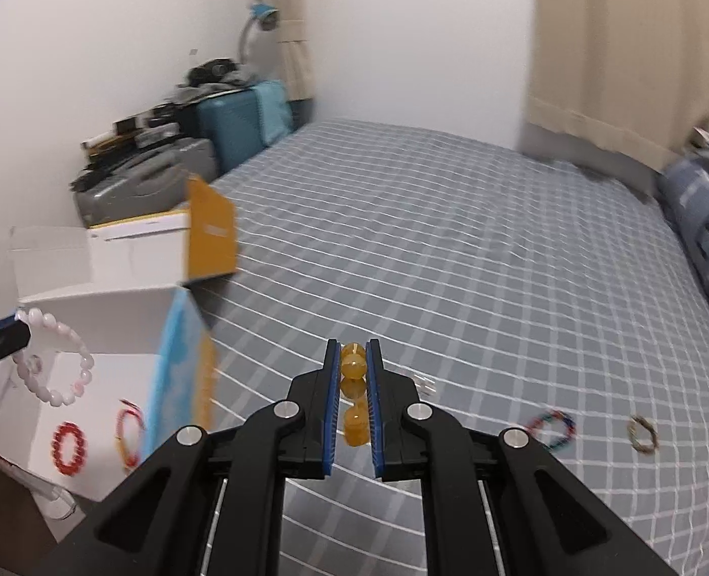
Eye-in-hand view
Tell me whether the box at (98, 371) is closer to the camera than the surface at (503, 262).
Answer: yes
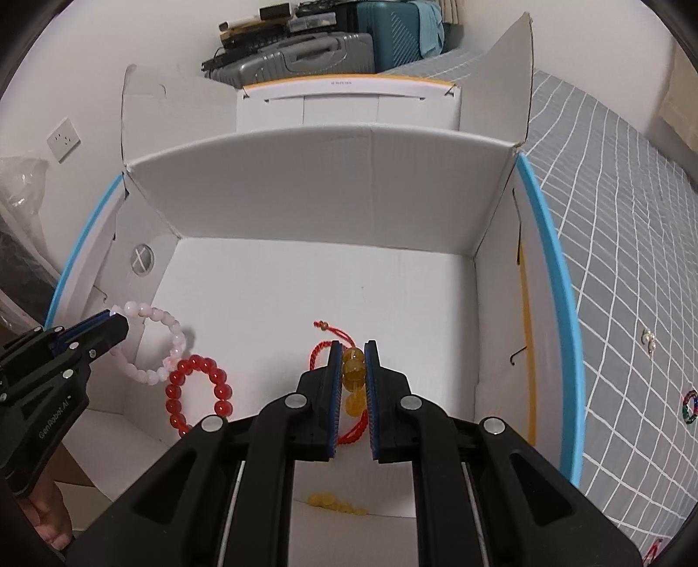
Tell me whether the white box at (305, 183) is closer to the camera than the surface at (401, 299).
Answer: yes
